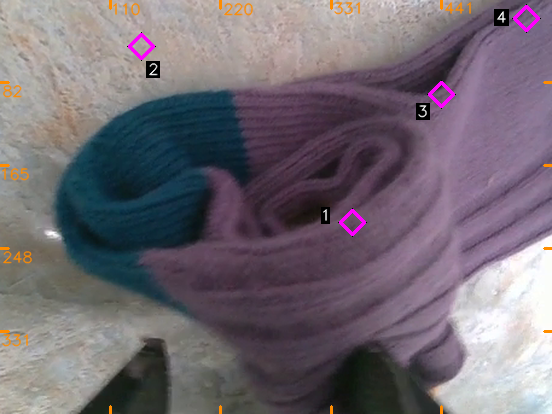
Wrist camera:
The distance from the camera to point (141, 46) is 8 cm.
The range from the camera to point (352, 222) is 8 cm.
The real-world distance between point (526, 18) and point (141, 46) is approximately 8 cm.
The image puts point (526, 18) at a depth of 10 cm.
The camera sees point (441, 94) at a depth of 10 cm.
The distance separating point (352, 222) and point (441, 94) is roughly 4 cm.
